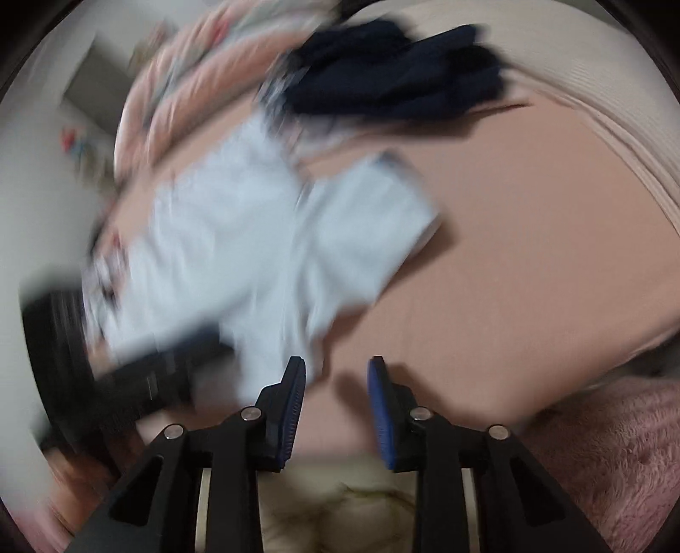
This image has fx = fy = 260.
Query: distance camera the shirt at 238,238
In inches, please.
Result: 9.0 in
Query: which is nearer, point 456,421 or point 485,249
Result: point 456,421
Query: between point 155,318 and point 117,234 which is further from camera
Result: point 117,234
Query: In this image, which is closer: point 545,223 or point 163,303?
Result: point 545,223
Query: Determine whether point 257,416 is located at a distance greater than 1 in from the camera. Reply YES or NO.
Result: YES
Query: Estimate the real-world distance between point 155,318 and the shirt at 238,238. In inches, please.
Result: 6.3 in
